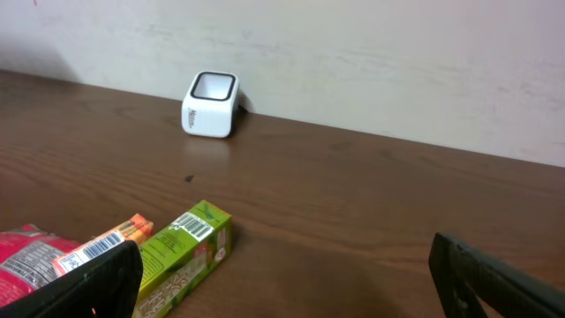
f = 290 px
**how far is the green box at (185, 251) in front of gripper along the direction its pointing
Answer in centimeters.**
It's 9.9 centimeters.

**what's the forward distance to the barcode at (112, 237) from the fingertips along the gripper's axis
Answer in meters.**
The barcode at (112, 237): 0.110 meters.

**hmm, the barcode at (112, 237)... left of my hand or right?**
left

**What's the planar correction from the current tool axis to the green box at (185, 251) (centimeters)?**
Move the gripper 7.3 centimeters to the left and 8.7 centimeters down.

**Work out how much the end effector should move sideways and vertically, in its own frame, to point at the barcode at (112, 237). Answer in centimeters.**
The sideways and vertical offset from the gripper's axis to the barcode at (112, 237) is 13.6 centimeters to the left and 8.3 centimeters down.

